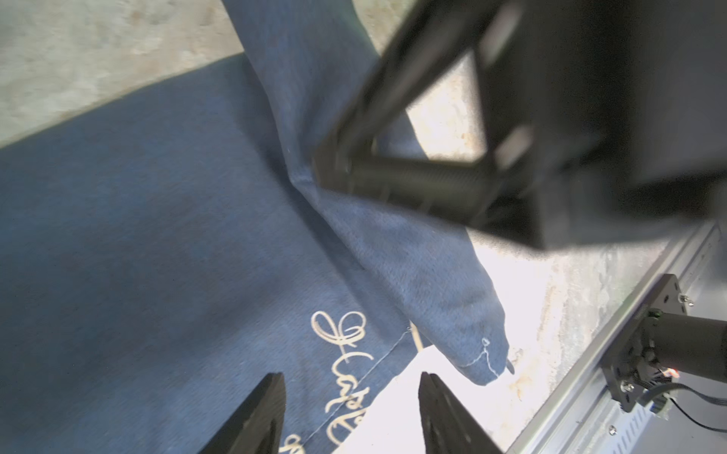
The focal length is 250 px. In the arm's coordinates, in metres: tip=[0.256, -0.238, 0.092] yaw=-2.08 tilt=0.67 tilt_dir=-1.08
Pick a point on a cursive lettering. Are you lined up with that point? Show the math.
Cursive lettering: at (342, 353)
Spot straight below the gripper: (309, 324)
Gap right in the picture: about 0.023 m
Gap up in the picture: about -0.020 m
Picture right, in the arm's axes = (cos(yaw), sin(yaw)) = (cos(-2.08), sin(-2.08)) = (-0.487, -0.873)
Picture up, in the arm's axes = (-sin(yaw), cos(yaw)) = (0.873, -0.487)
Move = gap right * picture right + gap up * picture up = 0.023 * (-0.487, -0.873) + (-0.020) * (0.873, -0.487) = (-0.029, -0.010) m
Goal = tip + move = (0.256, -0.238) + (-0.029, -0.010) = (0.227, -0.248) m
Length of the move = sqrt((-0.029)^2 + (-0.010)^2) = 0.031 m
Lined up (within 0.02 m)? 0.031 >= 0.02, so no
